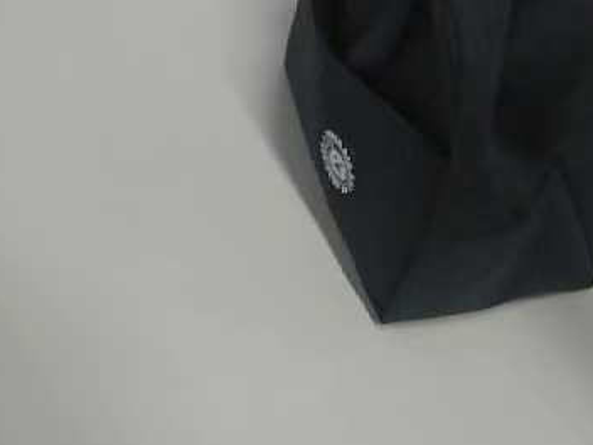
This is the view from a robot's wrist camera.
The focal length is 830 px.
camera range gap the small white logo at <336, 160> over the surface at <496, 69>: 9 cm
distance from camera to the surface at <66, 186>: 48 cm
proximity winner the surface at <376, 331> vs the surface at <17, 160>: the surface at <376, 331>
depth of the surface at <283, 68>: 53 cm
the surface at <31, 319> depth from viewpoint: 43 cm
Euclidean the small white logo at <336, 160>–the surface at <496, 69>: 11 cm
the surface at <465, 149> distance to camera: 34 cm
